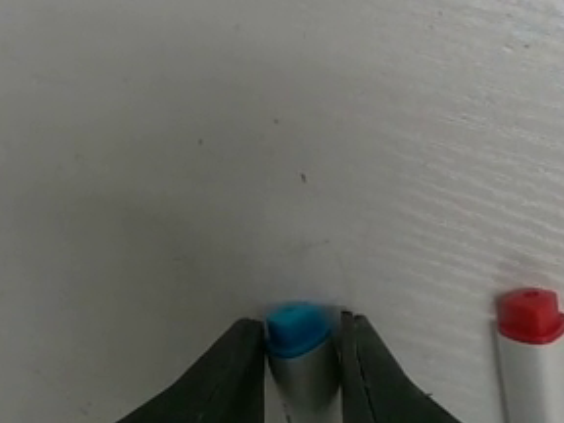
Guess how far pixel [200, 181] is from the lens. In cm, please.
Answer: about 14.7cm
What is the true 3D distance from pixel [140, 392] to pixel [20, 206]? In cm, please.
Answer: about 4.4cm
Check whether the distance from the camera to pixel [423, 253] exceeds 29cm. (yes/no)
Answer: no
